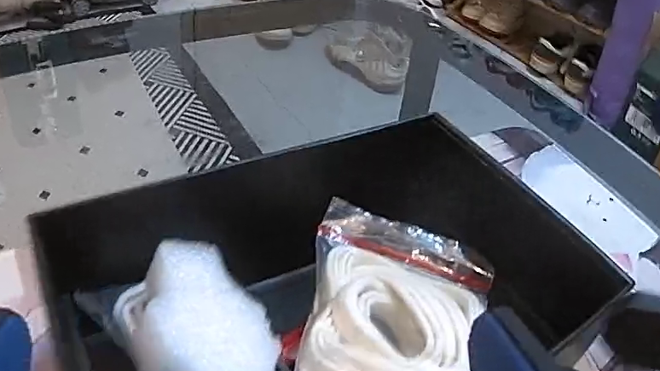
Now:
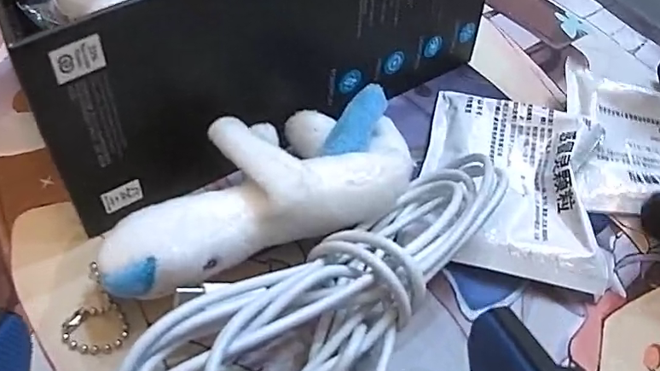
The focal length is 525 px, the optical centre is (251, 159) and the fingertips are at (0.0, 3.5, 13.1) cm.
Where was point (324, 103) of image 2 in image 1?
out of view
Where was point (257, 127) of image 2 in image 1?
out of view
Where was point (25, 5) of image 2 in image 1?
[83, 298]
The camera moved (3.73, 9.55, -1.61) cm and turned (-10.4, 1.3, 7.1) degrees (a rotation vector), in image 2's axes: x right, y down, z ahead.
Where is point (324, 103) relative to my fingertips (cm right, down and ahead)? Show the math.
In image 1: out of view, so can't triangulate
Depth ≈ 18.1 cm
Right of the camera = (x - centre x) × depth / focal length = (324 - 251) × 18.1 / 525 = 2.5 cm
Down from the camera = (y - centre y) × depth / focal length = (103 - 159) × 18.1 / 525 = -1.9 cm
From the fingertips = (right, down, depth) - fingertips = (2.5, -1.9, 18.1) - (0.0, 3.5, 13.1) = (2.5, -5.4, 5.0) cm
Would the fingertips close on that exact spot? no
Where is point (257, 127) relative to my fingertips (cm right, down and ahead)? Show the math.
In image 1: out of view, so can't triangulate
Depth ≈ 15.4 cm
Right of the camera = (x - centre x) × depth / focal length = (257 - 251) × 15.4 / 525 = 0.2 cm
Down from the camera = (y - centre y) × depth / focal length = (127 - 159) × 15.4 / 525 = -0.9 cm
From the fingertips = (right, down, depth) - fingertips = (0.2, -0.9, 15.4) - (0.0, 3.5, 13.1) = (0.2, -4.4, 2.3) cm
Would the fingertips close on that exact spot? no
